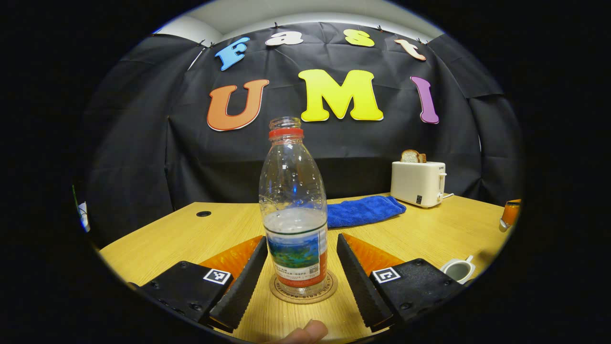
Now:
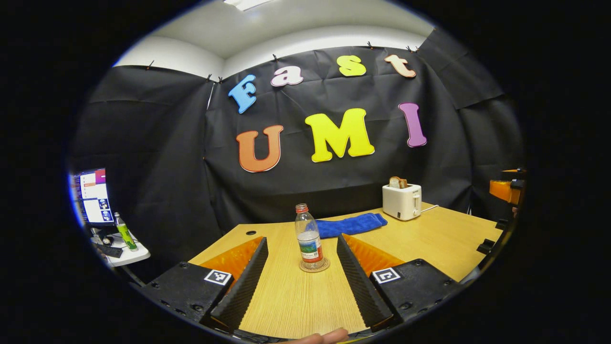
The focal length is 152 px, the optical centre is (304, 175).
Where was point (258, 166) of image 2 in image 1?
[229, 123]
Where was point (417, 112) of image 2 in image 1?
[429, 90]
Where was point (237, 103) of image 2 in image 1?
[222, 61]
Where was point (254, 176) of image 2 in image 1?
[221, 136]
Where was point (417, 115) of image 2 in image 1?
[429, 92]
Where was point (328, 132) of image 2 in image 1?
[326, 88]
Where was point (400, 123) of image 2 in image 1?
[411, 94]
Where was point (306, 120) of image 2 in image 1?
[300, 74]
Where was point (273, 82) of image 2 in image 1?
[268, 42]
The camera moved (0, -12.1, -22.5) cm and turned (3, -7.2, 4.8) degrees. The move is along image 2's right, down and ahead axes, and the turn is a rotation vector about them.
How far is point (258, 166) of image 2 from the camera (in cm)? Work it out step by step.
Match in image 1: (229, 123)
Lens distortion: too large to triangulate
Depth: about 78.8 cm
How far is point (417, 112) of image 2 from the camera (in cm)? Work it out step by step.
Match in image 1: (429, 90)
Lens distortion: too large to triangulate
Depth: about 64.3 cm
